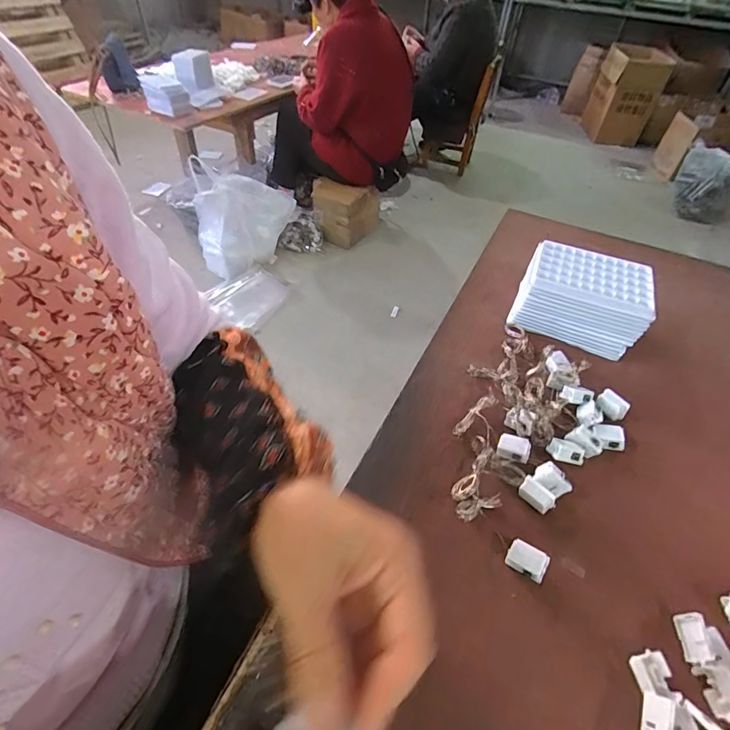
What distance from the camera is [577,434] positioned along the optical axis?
14.99 inches

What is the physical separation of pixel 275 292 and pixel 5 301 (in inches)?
60.35

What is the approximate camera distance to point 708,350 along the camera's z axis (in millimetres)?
472

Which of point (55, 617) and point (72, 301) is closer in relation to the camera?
point (72, 301)

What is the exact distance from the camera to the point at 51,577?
203 mm

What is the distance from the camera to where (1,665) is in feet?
0.63

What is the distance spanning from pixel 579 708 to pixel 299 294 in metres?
1.53

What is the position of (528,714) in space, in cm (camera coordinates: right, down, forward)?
(10.2, 21.8, 25.9)

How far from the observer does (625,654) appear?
285 millimetres

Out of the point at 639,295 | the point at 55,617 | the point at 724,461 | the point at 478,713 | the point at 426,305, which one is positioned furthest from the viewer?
the point at 426,305

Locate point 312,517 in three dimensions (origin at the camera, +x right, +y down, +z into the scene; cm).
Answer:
(-2.7, 7.8, 21.3)

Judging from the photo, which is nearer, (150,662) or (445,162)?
(150,662)

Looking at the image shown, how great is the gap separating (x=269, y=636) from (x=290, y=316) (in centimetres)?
135.7

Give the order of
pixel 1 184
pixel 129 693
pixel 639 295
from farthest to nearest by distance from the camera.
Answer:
pixel 639 295
pixel 129 693
pixel 1 184

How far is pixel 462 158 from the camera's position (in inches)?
97.96

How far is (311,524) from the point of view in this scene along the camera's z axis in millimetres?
210

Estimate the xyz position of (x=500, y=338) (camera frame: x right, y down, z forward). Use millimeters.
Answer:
(158, -30, 483)

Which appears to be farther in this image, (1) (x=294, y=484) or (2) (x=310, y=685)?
(1) (x=294, y=484)

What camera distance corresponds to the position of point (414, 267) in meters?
1.83

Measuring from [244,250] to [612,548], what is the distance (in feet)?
5.18

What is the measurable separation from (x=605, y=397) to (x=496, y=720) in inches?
11.46

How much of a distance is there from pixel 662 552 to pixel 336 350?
123.8 centimetres

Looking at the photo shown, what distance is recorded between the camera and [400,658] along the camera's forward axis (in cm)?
17.8
